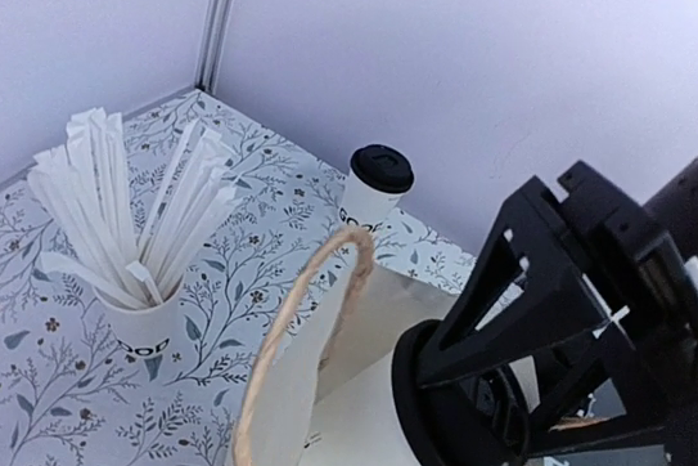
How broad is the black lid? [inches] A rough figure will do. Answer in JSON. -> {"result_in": 3}
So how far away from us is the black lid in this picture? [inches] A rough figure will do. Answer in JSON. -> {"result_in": 22}
